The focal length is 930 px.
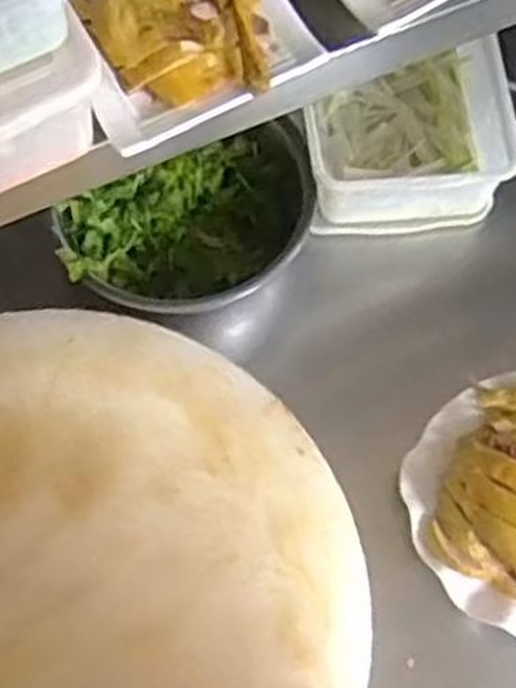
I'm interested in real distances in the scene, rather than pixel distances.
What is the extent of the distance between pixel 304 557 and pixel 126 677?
15.0 centimetres

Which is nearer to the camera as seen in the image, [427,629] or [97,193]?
[427,629]

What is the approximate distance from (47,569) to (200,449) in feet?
0.47

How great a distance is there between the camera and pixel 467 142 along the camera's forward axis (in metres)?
0.88

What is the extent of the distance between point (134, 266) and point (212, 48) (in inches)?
9.95

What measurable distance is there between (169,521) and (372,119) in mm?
426

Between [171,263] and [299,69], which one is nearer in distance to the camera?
[299,69]

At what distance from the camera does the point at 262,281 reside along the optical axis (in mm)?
803

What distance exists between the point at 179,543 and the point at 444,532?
200mm

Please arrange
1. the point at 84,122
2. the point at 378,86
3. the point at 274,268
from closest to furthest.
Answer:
the point at 84,122, the point at 274,268, the point at 378,86

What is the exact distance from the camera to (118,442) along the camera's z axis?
693 mm

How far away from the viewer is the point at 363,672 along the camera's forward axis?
0.63 meters

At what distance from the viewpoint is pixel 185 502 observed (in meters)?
0.67

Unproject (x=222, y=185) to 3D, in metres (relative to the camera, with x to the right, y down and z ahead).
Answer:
(-0.032, -0.140, 0.838)

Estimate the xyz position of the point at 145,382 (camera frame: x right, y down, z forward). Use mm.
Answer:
(-87, 30, 712)

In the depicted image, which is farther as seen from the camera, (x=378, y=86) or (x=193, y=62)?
(x=378, y=86)

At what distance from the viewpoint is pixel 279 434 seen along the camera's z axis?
70.1 cm

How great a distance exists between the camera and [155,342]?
2.373ft

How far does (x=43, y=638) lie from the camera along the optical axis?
24.90 inches

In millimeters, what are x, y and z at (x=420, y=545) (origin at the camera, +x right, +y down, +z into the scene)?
(124, 154, 711)

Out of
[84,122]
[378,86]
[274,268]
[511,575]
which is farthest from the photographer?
[378,86]

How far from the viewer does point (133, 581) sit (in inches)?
25.60

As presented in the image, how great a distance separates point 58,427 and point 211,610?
181mm
